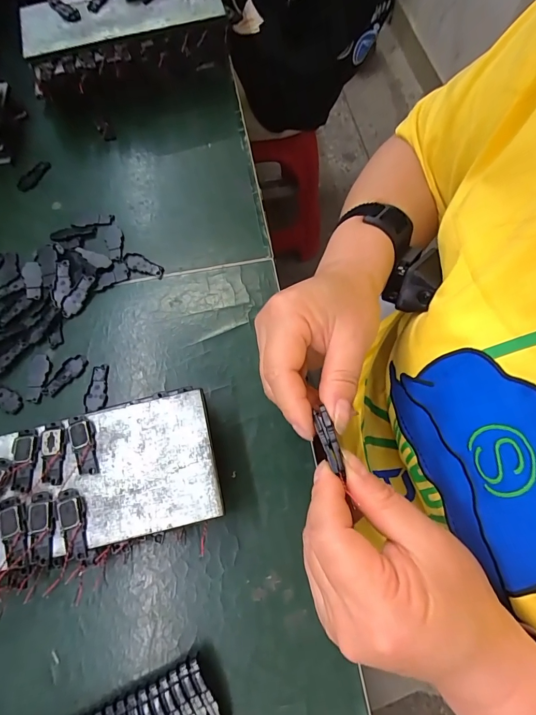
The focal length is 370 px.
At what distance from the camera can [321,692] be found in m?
0.206

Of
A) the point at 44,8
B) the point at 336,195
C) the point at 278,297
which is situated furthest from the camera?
the point at 336,195

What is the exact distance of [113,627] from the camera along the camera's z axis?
223mm

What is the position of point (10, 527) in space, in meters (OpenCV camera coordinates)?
(-0.150, 0.099, 0.209)

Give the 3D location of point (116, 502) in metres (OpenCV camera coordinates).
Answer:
(-0.091, 0.087, 0.216)

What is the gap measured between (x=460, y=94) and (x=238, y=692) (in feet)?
1.350

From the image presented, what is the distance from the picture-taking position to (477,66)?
0.861 ft

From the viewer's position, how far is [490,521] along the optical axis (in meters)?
0.203

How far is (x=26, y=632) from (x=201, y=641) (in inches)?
4.42

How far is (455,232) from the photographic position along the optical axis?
0.247 metres

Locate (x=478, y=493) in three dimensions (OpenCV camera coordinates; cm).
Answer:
(11.9, 7.7, 21.1)

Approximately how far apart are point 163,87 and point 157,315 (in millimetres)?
257

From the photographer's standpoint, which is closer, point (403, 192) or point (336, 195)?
point (403, 192)

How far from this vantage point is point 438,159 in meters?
0.289

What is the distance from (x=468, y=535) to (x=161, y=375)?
0.230 metres

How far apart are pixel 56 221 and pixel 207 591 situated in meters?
0.344

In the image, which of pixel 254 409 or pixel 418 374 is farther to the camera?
pixel 254 409

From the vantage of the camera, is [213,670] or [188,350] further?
[188,350]

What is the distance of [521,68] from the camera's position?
217 millimetres

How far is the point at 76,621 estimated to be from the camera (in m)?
0.226

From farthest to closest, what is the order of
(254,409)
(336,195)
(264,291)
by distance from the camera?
1. (336,195)
2. (264,291)
3. (254,409)

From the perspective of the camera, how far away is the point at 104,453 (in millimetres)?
228

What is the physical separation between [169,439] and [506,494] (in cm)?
19.2
